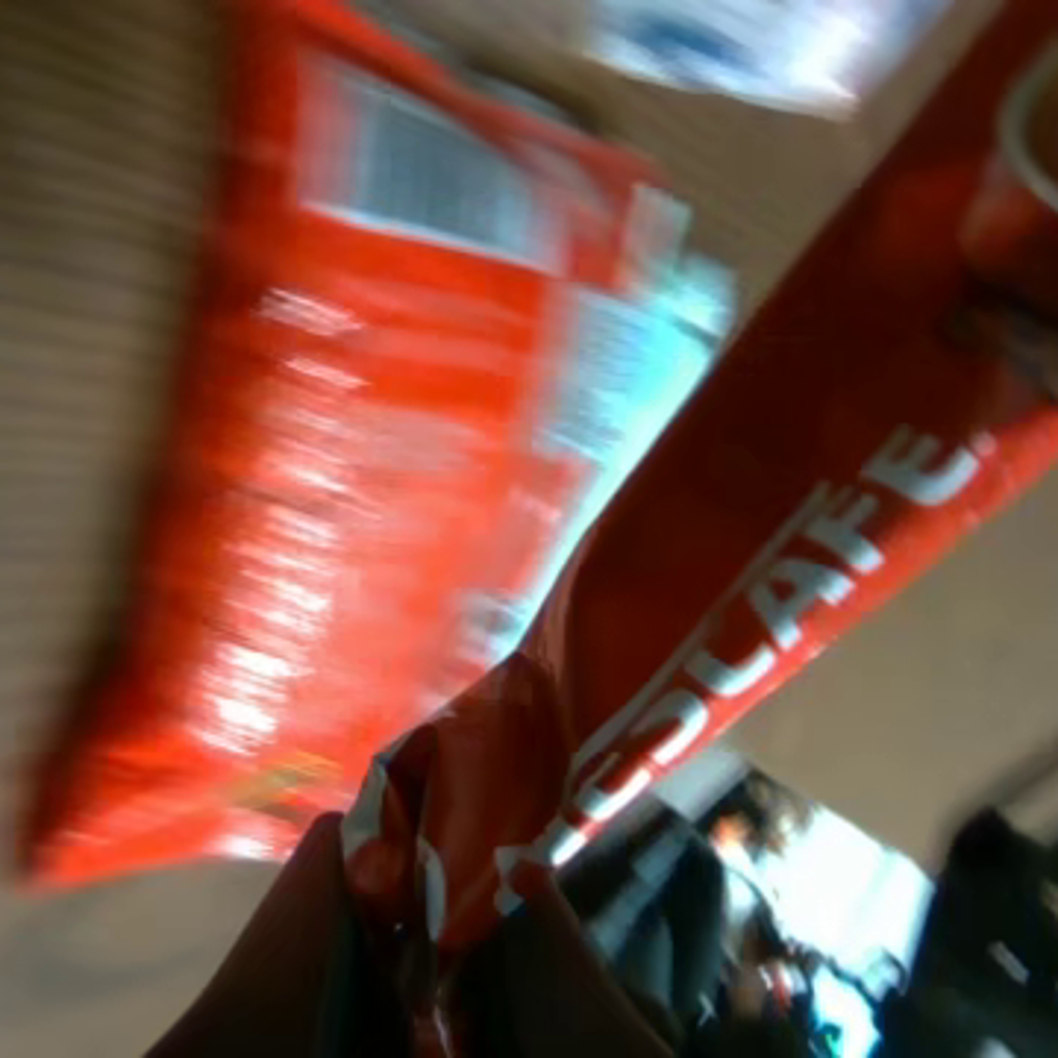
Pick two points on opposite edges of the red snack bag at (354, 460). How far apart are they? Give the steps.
Actual size ~ 15.3 cm
Edge pixels: (261, 856), (447, 69)
Size in pixels = sqrt((447 - 261)**2 + (856 - 69)**2) = 809 px
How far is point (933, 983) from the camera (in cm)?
33.6
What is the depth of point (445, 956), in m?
0.069
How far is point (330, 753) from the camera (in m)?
0.185
